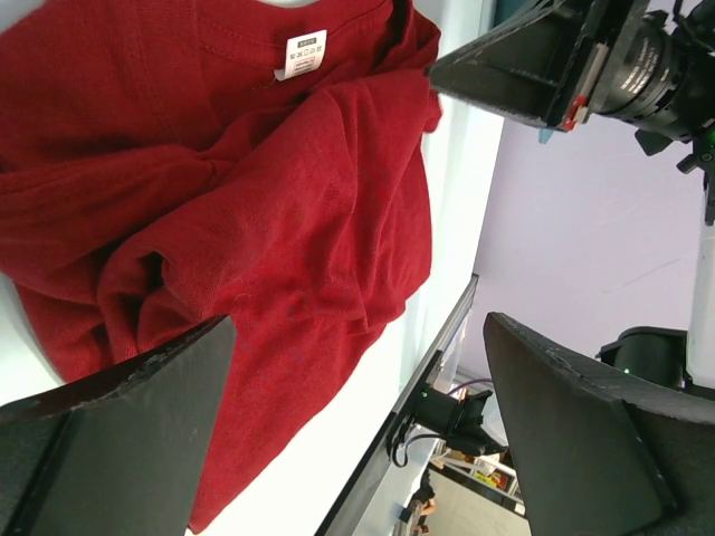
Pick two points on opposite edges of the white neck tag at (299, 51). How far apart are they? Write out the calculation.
True size ≈ 1.7 cm
Opposite edges: (295, 37), (306, 72)
Size in pixels = sqrt((306 - 295)^2 + (72 - 37)^2) = 37 px
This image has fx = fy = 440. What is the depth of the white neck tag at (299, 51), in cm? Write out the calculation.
Distance = focal length * true size / size in pixels = 440 * 1.7 / 37 = 20.2 cm
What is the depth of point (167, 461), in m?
0.10
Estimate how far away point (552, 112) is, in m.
0.27
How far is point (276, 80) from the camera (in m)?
0.19
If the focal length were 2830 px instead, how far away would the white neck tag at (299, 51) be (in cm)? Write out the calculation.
Distance = focal length * true size / size in pixels = 2830 * 1.7 / 37 = 130.0 cm
